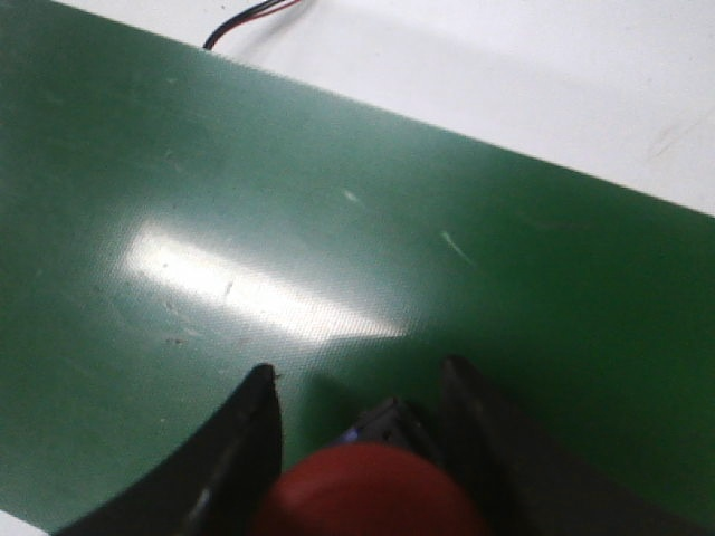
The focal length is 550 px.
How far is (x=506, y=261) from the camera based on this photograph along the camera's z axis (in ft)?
0.52

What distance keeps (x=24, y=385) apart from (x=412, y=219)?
12.1cm

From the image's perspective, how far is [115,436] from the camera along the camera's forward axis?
154 mm

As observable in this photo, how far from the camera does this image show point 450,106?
0.800 ft

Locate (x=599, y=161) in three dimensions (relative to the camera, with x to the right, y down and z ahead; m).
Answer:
(0.104, -0.040, 0.235)

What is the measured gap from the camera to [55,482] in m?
0.15

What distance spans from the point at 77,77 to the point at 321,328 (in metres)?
0.11

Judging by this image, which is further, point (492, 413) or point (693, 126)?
point (693, 126)

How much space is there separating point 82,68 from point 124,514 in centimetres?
15.5

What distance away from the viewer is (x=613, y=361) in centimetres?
15.1

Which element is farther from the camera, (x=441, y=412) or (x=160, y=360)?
(x=160, y=360)

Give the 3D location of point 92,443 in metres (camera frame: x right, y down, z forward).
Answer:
(-0.073, 0.052, 0.154)

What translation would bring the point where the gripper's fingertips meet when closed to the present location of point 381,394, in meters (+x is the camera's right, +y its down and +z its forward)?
(0.005, 0.007, 0.036)

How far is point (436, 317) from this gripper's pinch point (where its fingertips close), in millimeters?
46

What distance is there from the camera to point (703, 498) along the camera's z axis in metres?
0.14

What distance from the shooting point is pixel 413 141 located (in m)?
0.17

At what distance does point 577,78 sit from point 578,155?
1.42 inches

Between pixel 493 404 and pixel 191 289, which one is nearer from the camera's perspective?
pixel 493 404

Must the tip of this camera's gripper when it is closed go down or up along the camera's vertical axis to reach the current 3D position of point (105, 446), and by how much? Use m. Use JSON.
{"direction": "down", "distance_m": 0.021}

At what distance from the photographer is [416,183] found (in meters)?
0.16

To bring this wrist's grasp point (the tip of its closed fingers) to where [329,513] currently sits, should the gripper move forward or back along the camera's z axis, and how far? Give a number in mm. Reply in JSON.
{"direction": "back", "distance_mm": 32}

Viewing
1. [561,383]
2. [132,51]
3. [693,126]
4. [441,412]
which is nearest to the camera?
[441,412]

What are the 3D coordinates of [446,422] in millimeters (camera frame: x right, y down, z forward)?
(18, 33, 108)

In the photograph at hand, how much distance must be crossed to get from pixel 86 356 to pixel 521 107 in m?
0.20

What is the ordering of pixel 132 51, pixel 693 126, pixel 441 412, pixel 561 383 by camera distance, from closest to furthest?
pixel 441 412
pixel 561 383
pixel 132 51
pixel 693 126

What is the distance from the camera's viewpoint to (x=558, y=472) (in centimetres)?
7.2

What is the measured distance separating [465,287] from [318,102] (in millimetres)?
72
